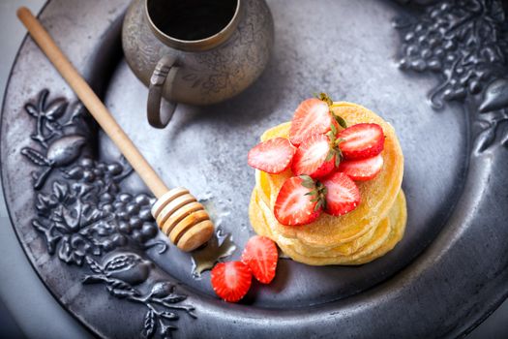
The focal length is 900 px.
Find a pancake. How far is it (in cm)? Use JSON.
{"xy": [359, 258], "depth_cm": 48.4}
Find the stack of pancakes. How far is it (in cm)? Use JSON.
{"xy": [347, 228], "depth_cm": 46.1}
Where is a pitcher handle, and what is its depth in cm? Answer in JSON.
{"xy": [157, 92], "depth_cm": 48.7}
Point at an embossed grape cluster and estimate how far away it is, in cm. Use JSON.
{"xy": [116, 202], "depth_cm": 51.0}
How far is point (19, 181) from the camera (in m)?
0.508
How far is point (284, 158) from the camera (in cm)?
46.0
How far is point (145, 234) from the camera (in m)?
0.504
